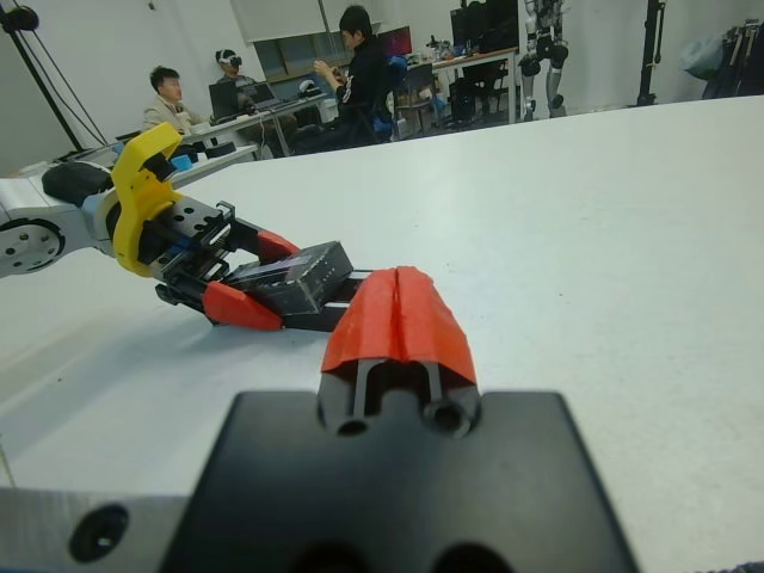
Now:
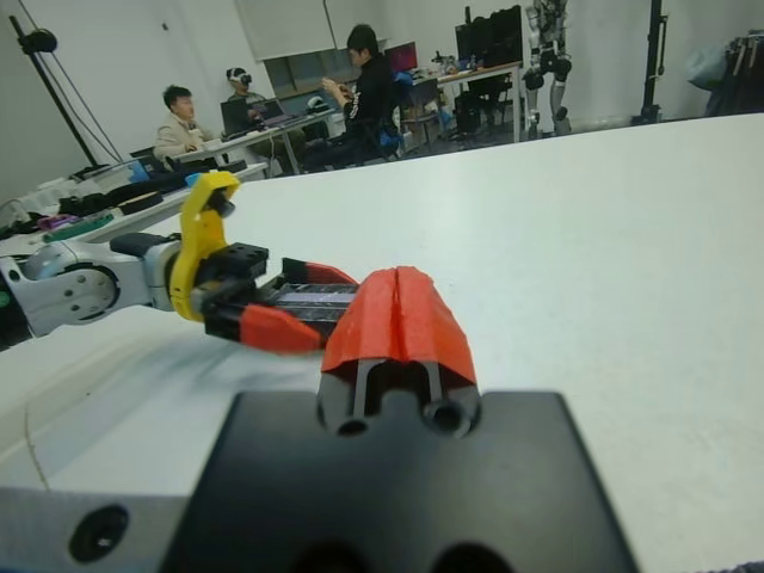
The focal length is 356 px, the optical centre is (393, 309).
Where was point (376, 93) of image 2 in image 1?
[369, 77]
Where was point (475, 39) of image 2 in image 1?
[471, 24]
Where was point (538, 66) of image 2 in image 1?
[535, 52]
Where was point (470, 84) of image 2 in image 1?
[466, 70]
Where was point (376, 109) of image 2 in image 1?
[369, 93]
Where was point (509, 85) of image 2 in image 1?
[504, 72]
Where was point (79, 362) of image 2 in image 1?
[51, 346]
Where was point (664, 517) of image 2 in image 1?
[674, 508]
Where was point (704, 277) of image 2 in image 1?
[710, 256]
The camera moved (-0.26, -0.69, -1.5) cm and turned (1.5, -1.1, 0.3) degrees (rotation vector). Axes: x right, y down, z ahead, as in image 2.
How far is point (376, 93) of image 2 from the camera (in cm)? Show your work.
Same point in image 1: (369, 77)
Lens distortion: small
Corrected for the turn = (369, 77) rotated by (-1.5, 1.1, -0.3) degrees = (375, 90)
Parallax in y = 90 − 93 = -3 px, too small to triangulate
Estimated depth ≈ 198.2 cm
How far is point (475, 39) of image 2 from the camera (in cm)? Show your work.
Same point in image 1: (471, 24)
Lens distortion: small
Corrected for the turn = (471, 24) rotated by (-1.5, 1.1, -0.3) degrees = (475, 37)
Parallax in y = 37 − 39 = -2 px, too small to triangulate
Estimated depth ≈ 262.1 cm
